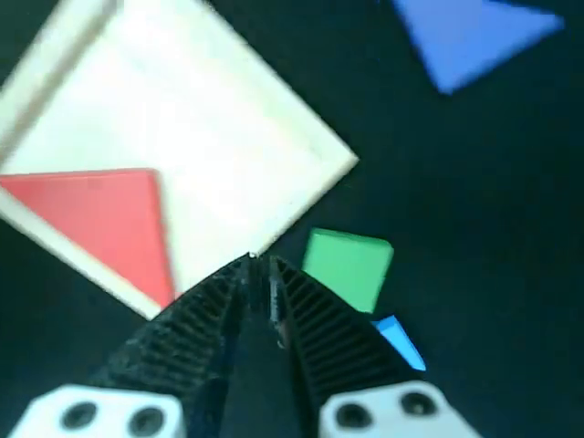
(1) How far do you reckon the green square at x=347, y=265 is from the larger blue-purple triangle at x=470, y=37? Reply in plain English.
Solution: Straight-line distance, the green square at x=347, y=265 to the larger blue-purple triangle at x=470, y=37: 10.4 centimeters.
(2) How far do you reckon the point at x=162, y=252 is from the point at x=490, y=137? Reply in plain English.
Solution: Straight-line distance, the point at x=162, y=252 to the point at x=490, y=137: 15.3 centimeters.
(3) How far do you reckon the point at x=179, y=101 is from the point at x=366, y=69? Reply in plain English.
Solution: Straight-line distance, the point at x=179, y=101 to the point at x=366, y=69: 7.7 centimeters.
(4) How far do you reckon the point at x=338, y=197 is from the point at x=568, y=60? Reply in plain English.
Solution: Straight-line distance, the point at x=338, y=197 to the point at x=568, y=60: 10.7 centimeters.
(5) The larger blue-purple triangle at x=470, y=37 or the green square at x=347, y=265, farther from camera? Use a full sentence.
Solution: When the larger blue-purple triangle at x=470, y=37 and the green square at x=347, y=265 are compared by camera distance, the farther is the green square.
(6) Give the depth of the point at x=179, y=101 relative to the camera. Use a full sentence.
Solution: The range from the camera to the point at x=179, y=101 is 17.0 centimeters.
